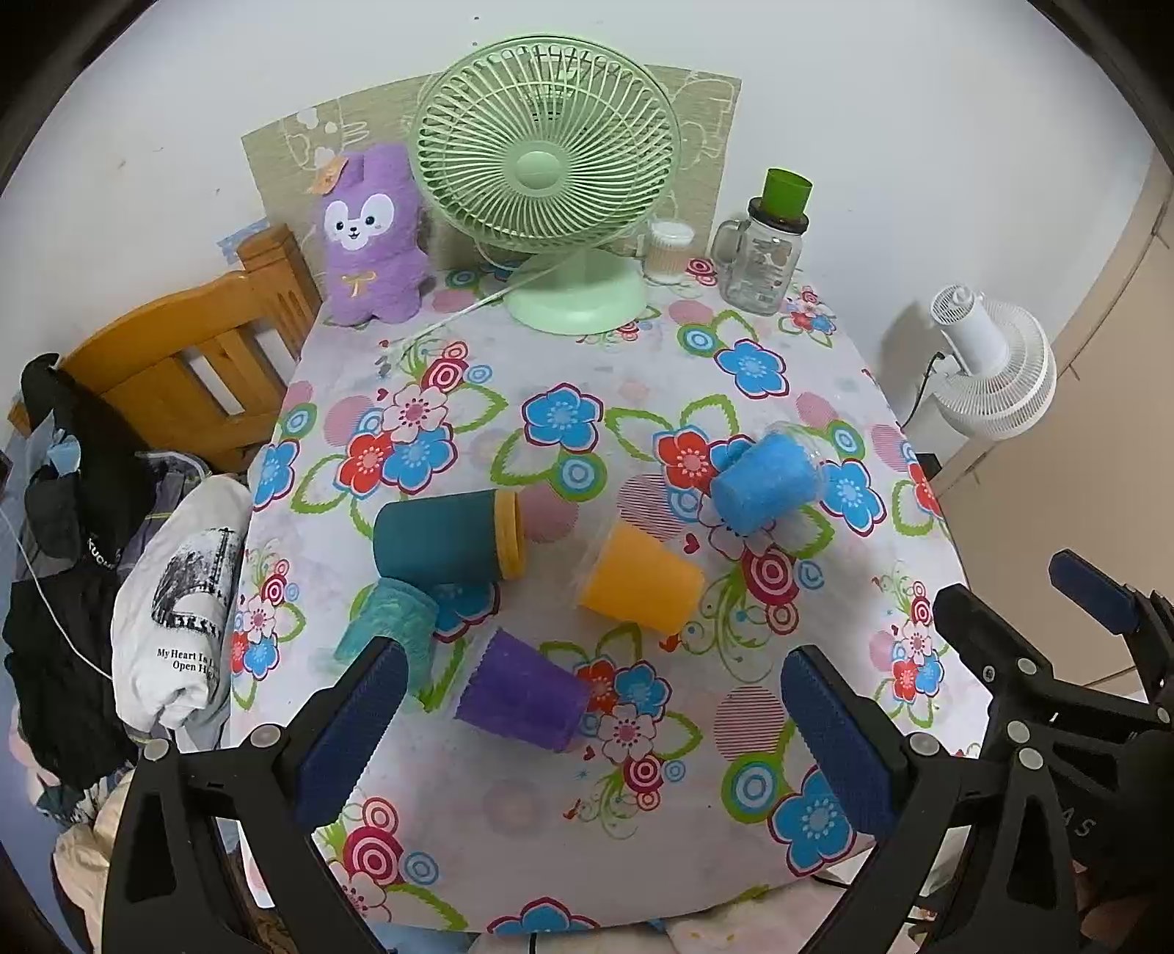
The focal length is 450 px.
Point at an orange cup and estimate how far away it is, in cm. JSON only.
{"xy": [639, 580], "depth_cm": 28.4}
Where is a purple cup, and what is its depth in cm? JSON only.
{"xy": [523, 694], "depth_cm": 24.8}
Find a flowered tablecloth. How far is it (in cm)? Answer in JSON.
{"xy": [844, 382], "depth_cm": 46.1}
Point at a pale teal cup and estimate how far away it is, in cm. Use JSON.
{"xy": [389, 621], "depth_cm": 26.8}
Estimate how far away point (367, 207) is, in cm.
36.8
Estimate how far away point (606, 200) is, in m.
0.296
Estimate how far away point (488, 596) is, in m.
0.336
